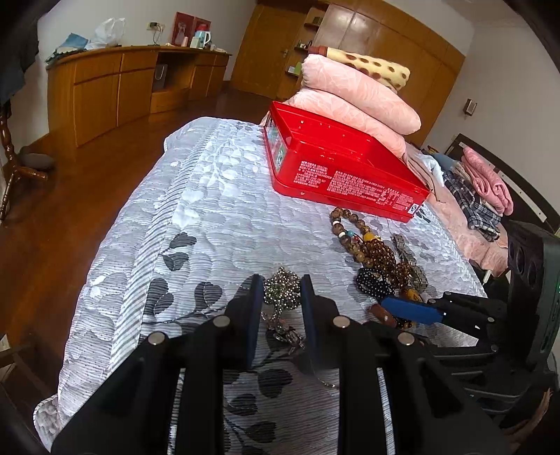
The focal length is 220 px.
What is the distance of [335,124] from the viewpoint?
405 millimetres

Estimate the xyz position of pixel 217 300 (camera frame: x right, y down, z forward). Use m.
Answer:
(-0.042, 0.047, 0.134)

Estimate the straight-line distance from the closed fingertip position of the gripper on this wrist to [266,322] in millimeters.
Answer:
28

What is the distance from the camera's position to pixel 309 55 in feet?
2.501

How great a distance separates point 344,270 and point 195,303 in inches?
5.24

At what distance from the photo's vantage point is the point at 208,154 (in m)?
0.262

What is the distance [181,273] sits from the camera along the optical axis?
0.137m

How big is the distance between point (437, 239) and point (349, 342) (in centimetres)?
36.9

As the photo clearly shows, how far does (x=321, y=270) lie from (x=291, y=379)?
0.099 m

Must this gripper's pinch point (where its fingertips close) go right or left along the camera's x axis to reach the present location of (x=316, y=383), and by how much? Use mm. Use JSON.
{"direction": "right", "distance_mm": 22}

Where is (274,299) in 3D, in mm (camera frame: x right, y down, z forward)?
(-4, 41, 124)

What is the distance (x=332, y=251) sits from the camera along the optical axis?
206 mm

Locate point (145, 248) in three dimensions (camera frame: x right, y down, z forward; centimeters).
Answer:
(-10.3, 1.4, 13.8)

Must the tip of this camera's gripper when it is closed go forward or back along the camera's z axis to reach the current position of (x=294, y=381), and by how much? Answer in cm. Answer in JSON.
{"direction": "back", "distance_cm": 2.2}

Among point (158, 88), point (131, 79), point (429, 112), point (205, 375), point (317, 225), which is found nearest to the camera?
point (205, 375)

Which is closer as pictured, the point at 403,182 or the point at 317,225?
the point at 317,225

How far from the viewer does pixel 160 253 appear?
5.55 inches

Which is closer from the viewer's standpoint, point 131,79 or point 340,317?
point 340,317

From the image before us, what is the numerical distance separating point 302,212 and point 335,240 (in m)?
0.048

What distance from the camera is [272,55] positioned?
9.285 feet

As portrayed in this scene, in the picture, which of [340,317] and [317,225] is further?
[317,225]

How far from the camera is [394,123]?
2.784 ft

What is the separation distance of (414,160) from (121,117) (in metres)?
1.869

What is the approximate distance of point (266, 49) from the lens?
2.777m

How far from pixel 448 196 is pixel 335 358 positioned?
4.069ft

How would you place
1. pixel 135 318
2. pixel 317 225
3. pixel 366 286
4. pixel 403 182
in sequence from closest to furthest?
pixel 135 318
pixel 366 286
pixel 317 225
pixel 403 182

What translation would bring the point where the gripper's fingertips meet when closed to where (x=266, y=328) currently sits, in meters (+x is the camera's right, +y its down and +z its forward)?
(-0.010, 0.029, 0.000)
